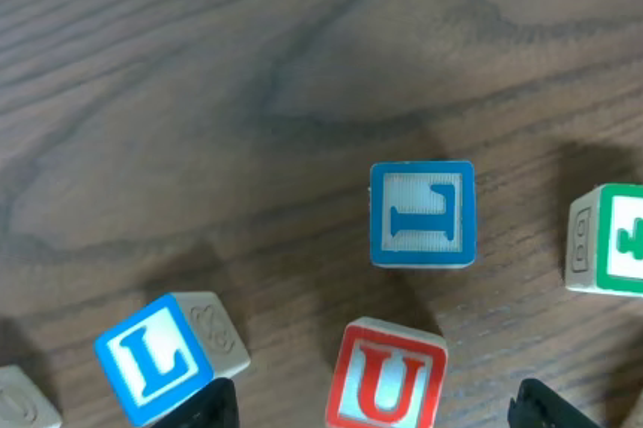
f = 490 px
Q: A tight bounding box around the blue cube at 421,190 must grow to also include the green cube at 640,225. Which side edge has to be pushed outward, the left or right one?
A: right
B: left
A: A
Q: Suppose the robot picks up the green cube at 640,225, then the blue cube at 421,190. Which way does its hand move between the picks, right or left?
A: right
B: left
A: B
